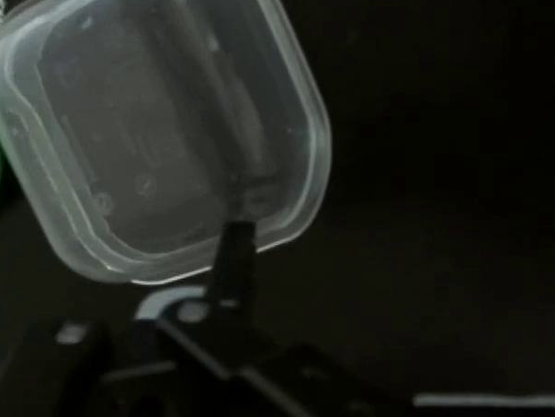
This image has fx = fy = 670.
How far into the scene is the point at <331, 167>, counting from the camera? about 18.5 cm
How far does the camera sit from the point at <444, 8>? about 16.2 cm
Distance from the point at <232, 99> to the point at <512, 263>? about 8.4 cm
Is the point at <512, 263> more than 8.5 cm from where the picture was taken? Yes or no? yes
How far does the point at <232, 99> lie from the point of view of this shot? about 17.3 cm
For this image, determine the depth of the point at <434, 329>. about 18.7 cm
